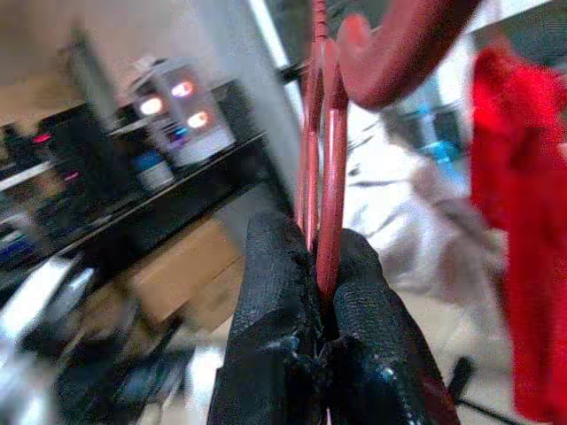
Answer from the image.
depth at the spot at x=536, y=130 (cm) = 38.7
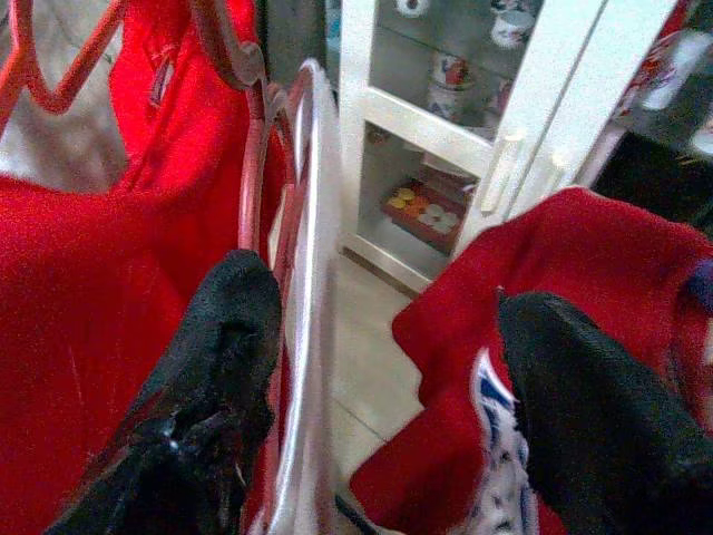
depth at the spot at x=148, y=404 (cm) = 6.1
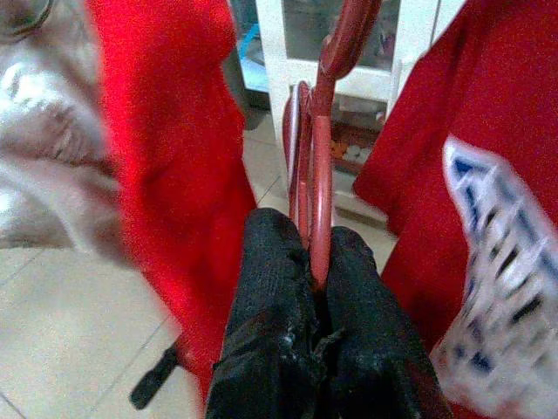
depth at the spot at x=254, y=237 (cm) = 8.2
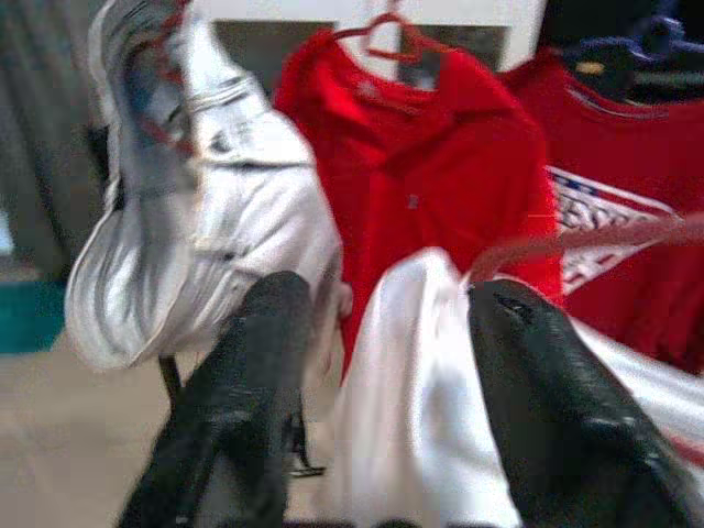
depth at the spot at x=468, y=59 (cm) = 39.2
